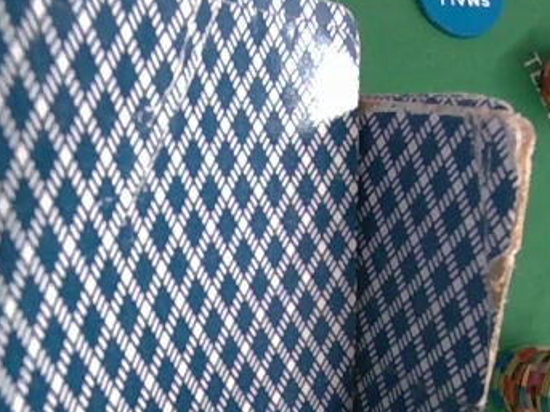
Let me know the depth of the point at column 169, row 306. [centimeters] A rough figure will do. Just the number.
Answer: 6
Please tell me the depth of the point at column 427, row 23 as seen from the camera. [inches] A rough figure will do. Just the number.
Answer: 13
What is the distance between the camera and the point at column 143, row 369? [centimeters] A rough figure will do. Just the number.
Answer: 5
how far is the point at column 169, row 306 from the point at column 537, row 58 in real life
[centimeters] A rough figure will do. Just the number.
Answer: 33
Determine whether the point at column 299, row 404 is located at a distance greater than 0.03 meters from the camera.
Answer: yes
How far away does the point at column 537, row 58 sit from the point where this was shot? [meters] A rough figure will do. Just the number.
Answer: 0.34
